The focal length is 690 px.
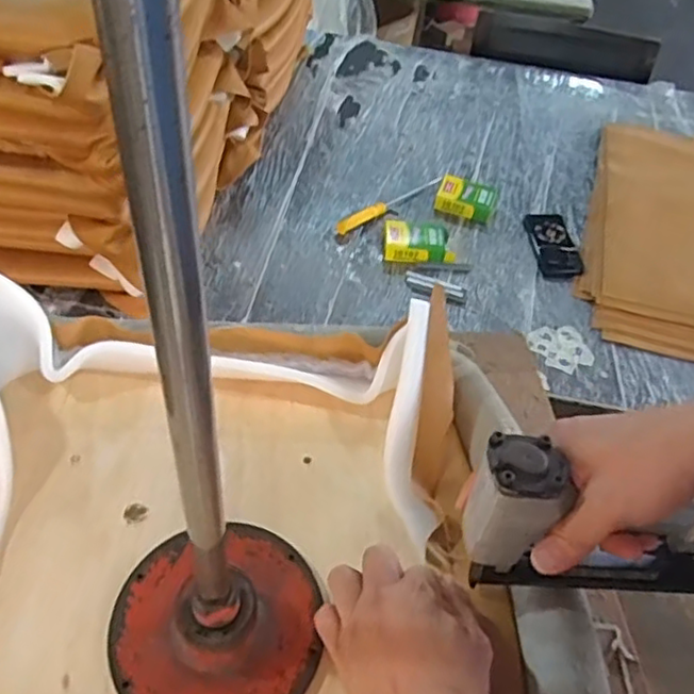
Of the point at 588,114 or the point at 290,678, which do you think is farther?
the point at 588,114

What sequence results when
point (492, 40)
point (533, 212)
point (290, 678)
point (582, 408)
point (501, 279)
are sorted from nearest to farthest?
point (290, 678), point (582, 408), point (501, 279), point (533, 212), point (492, 40)

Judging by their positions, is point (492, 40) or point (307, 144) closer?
point (307, 144)

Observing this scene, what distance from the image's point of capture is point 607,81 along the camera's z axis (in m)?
1.696

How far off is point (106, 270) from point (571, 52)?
1.414 m

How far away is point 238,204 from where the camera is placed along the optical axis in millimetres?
1330

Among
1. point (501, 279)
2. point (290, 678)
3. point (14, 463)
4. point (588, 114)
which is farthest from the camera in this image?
point (588, 114)

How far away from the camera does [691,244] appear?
1324 mm

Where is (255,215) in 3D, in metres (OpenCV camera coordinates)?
(-0.173, -0.251, 1.303)

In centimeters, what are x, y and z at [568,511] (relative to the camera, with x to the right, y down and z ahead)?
(14.0, 10.3, 44.0)

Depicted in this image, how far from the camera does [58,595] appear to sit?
0.504 meters

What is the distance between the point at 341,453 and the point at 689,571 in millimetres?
282

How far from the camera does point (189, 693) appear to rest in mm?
468

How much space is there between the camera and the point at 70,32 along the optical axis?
78.0 centimetres

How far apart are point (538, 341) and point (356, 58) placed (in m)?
0.918

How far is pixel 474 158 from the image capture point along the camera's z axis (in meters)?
1.473

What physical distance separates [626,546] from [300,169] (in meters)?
1.087

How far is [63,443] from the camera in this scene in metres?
0.596

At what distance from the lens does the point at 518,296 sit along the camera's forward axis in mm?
1223

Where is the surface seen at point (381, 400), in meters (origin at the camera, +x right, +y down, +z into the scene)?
(0.032, 0.049, 0.641)

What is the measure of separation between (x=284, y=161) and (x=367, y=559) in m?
1.083

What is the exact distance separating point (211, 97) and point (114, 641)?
0.925 metres

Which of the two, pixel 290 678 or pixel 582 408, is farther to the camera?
pixel 582 408
